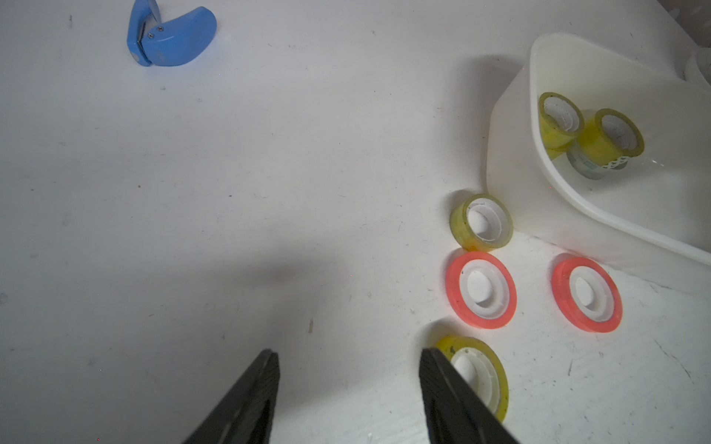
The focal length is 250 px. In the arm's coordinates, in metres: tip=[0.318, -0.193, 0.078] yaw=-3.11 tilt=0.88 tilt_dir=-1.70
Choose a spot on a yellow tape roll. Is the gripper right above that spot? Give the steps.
Yellow tape roll: at (475, 361)
Where the gripper would land: (331, 346)
Offset right in the image ≈ 0.093 m
Offset up in the image ≈ -0.009 m
Image right, in the arm's axes = (cos(yaw), sin(yaw)) = (cos(-3.11), sin(-3.11)) = (-1.000, -0.032)
Image up, in the arm's axes = (-sin(yaw), cos(yaw)) = (0.032, -1.000)
Move = offset right · image right + offset up · image up = 0.093 · (-1.000, -0.032) + (-0.009) · (0.032, -1.000) = (-0.093, 0.006) m
Target = tip + move = (0.318, -0.193) + (-0.093, 0.006) = (0.225, -0.187) m
Length of the move = √((-0.093)² + 0.006²) = 0.093 m
Lined up (within 0.02 m)? 0.093 ≥ 0.02, so no
